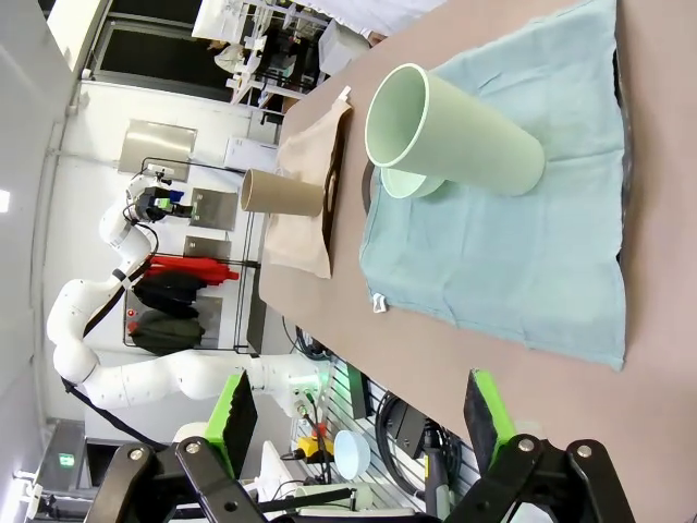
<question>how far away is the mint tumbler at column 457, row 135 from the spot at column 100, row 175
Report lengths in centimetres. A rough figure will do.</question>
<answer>Around 427 centimetres.</answer>
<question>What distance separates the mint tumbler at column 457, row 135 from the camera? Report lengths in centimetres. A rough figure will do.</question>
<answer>Approximately 28 centimetres.</answer>
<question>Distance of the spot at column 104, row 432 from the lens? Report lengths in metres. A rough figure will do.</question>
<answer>The spot at column 104, row 432 sits about 3.56 metres away.</answer>
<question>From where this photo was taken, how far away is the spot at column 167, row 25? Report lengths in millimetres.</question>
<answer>Roughly 3613 millimetres from the viewpoint.</answer>
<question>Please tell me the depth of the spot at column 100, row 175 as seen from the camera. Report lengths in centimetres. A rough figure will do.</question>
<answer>Close to 346 centimetres.</answer>
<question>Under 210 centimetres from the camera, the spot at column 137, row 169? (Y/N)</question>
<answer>N</answer>
